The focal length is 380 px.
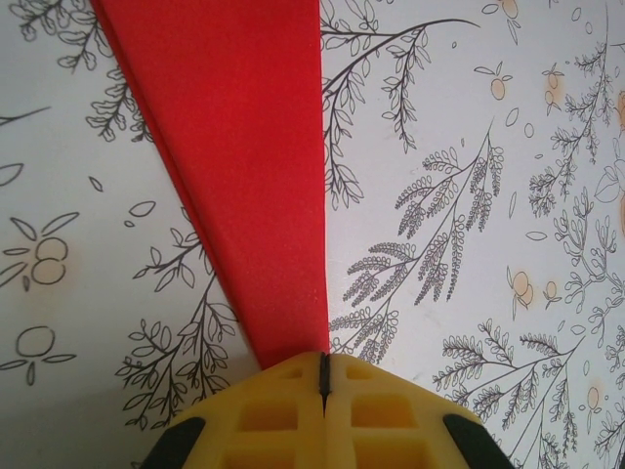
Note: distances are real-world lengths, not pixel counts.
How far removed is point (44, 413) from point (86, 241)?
32mm

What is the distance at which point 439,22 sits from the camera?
0.13m

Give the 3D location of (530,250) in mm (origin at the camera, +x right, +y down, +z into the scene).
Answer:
(83, 6, 146)

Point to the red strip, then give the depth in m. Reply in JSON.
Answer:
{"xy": [244, 166], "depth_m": 0.085}

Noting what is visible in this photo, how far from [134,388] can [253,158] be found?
54 millimetres

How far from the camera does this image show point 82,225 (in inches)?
2.90

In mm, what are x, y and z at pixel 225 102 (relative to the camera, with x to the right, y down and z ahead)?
(-20, -29, 83)

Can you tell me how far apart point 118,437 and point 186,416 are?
0.87 inches

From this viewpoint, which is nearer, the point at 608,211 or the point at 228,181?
the point at 228,181

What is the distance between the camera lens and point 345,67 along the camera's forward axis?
0.11 m

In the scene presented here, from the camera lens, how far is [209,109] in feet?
0.27

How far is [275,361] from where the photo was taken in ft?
0.29

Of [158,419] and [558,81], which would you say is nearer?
[158,419]

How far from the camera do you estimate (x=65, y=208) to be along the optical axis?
0.238ft

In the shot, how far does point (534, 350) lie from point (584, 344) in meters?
0.04

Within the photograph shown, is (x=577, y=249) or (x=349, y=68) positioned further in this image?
(x=577, y=249)

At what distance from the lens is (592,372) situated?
16.3 cm

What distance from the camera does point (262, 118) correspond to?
8.7cm
